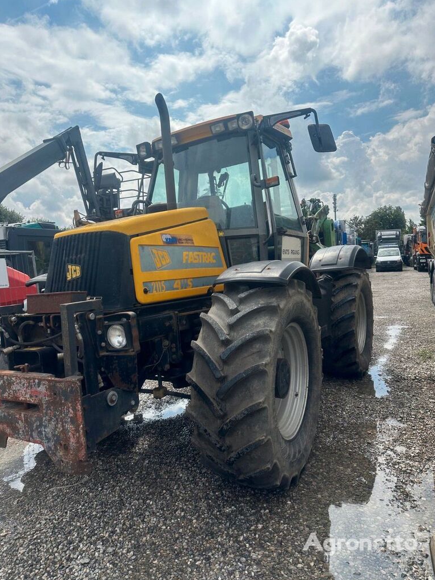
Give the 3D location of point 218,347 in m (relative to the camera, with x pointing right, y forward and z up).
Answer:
(0.01, 2.45, -0.33)

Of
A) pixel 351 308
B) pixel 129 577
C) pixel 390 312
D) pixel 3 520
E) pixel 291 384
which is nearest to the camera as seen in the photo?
pixel 129 577

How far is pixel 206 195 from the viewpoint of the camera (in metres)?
3.79

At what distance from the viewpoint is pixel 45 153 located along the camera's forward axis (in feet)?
27.9

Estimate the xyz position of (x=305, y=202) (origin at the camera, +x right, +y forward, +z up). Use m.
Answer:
(1.77, 8.61, 1.77)

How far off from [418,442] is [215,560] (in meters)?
1.90

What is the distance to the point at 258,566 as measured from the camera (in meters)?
2.06

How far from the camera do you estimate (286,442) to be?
2.67 metres

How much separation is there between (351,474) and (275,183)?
226cm

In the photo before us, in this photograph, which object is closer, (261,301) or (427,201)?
(261,301)

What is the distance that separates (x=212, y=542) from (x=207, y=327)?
3.77 ft

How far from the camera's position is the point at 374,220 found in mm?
60773

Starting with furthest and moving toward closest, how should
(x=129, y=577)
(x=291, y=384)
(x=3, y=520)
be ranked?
(x=291, y=384)
(x=3, y=520)
(x=129, y=577)

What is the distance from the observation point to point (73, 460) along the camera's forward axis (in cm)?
227

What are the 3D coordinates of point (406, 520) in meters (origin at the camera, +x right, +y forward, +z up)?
(1.03, 2.33, -1.26)

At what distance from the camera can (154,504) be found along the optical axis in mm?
2611

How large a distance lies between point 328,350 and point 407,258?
103ft

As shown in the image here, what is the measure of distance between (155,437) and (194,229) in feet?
5.86

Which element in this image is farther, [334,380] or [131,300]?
[334,380]

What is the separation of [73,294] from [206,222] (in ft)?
4.33

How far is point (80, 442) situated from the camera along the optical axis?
2254 mm

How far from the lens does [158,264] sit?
3.00 meters
